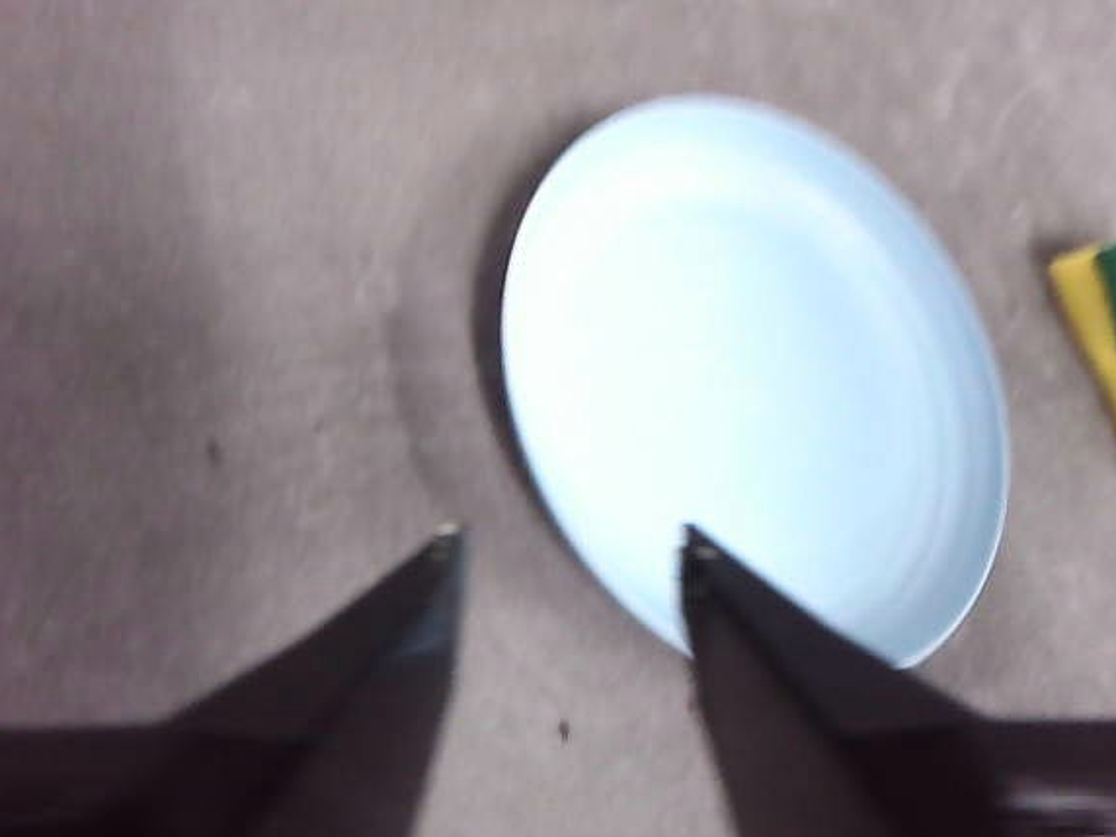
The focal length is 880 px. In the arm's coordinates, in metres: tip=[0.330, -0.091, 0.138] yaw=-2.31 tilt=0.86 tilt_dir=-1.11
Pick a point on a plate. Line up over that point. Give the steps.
Plate: pixel (746, 350)
Going straight down, the gripper lands at: (386, 657)
Gap right in the picture ~ 0.122 m
Gap up in the picture ~ 0.113 m
Picture right, in the arm's axes = (cos(yaw), sin(yaw)) = (cos(-2.31), sin(-2.31)) = (-0.674, -0.739)
Picture up, in the arm's axes = (-sin(yaw), cos(yaw)) = (0.739, -0.674)
Move = gap right * picture right + gap up * picture up = 0.122 * (-0.674, -0.739) + 0.113 * (0.739, -0.674) = (0.001, -0.166) m
Goal = tip + move = (0.330, -0.091) + (0.001, -0.166) = (0.331, -0.257) m
Length of the move = sqrt(0.001**2 + (-0.166)**2) = 0.166 m
Lined up to begin with (within 0.02 m)? 0.166 >= 0.02, so no
